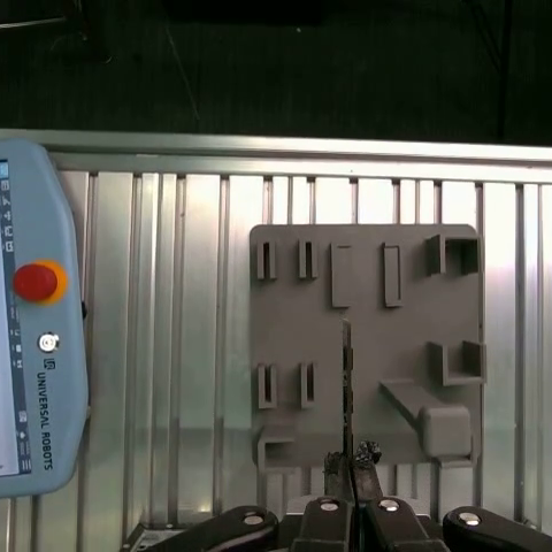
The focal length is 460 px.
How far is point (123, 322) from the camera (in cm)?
40.4
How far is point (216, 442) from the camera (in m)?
0.41
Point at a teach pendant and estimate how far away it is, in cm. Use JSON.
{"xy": [6, 334], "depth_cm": 37.0}
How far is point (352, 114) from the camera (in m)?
1.22
